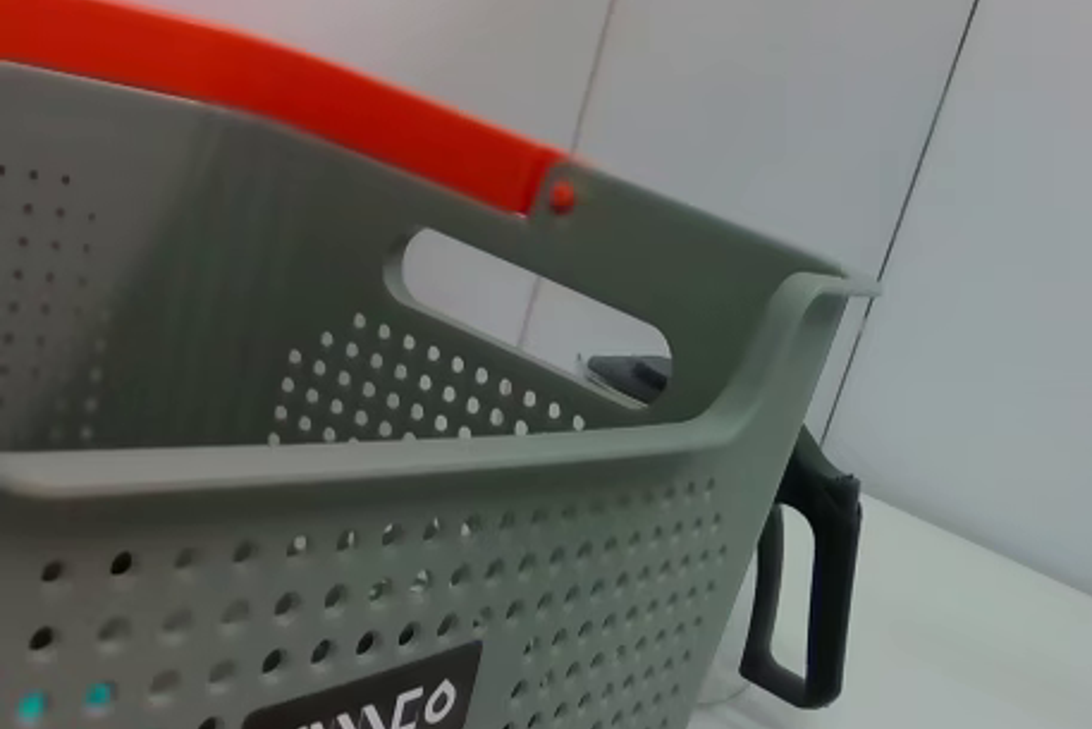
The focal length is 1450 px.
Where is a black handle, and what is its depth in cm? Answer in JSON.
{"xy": [825, 495], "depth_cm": 54.2}
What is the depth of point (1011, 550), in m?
1.00
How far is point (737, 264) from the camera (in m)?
0.42
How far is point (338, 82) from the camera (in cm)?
47.7
